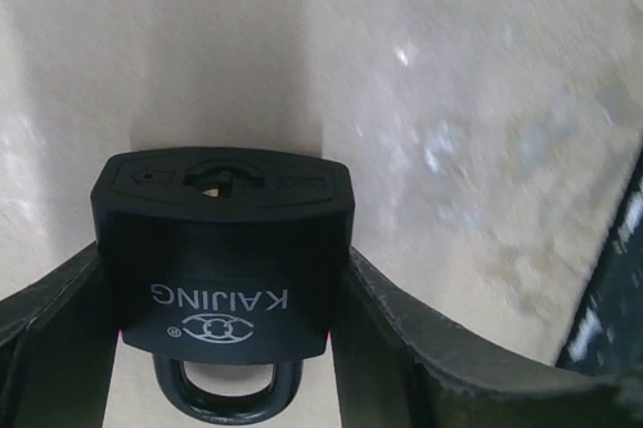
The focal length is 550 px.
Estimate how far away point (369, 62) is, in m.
0.13
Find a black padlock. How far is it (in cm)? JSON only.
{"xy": [221, 220], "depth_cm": 11.1}
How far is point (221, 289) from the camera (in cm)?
11.9
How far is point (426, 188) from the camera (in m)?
0.15
